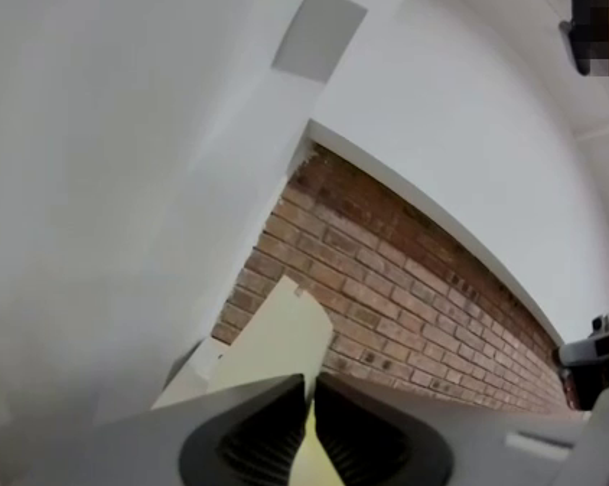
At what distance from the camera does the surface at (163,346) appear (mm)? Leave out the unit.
384
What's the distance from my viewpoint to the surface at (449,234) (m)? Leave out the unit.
0.760
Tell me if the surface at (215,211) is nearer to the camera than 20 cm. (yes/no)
no
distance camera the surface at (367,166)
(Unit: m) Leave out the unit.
0.622
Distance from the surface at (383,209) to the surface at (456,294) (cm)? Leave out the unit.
46.2
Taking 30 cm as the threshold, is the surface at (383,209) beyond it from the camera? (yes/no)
yes
